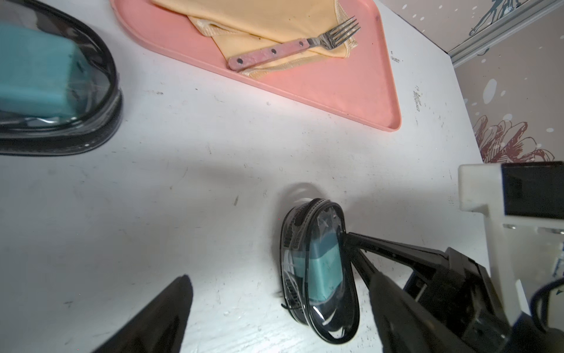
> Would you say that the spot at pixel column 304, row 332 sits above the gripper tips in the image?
No.
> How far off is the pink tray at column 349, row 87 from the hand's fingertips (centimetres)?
It measures 28.2 centimetres.
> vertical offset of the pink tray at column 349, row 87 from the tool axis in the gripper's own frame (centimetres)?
Move the gripper 6.0 centimetres up.
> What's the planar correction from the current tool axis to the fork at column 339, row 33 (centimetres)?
Go 8.8 centimetres to the right and 12.7 centimetres up.
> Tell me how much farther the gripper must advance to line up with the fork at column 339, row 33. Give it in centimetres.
It's 28.8 centimetres.
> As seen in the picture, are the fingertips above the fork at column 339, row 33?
No.
